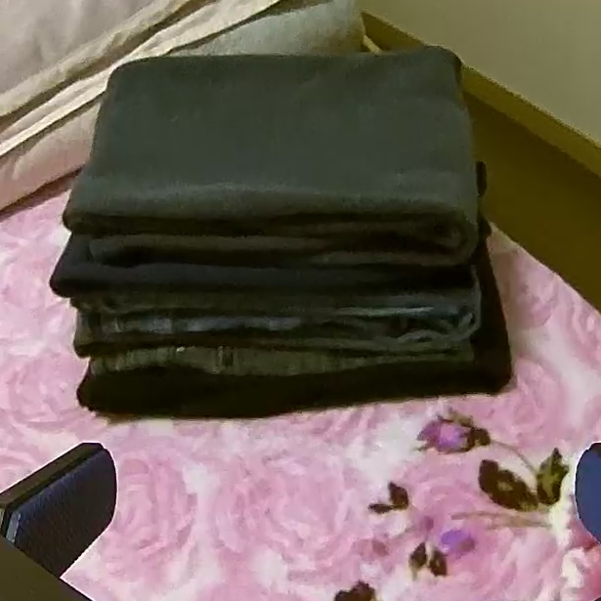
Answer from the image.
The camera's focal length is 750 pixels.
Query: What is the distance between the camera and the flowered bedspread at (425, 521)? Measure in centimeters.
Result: The depth is 49.9 cm.
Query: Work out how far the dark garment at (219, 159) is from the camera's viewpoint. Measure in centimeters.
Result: Somewhere near 54.0 cm.
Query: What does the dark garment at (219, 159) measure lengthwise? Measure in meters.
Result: That's around 0.291 m.
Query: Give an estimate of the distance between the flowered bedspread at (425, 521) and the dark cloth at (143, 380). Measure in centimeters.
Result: I get 25.0 cm.
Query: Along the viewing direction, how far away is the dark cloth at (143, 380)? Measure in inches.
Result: Maybe 23.1 in.
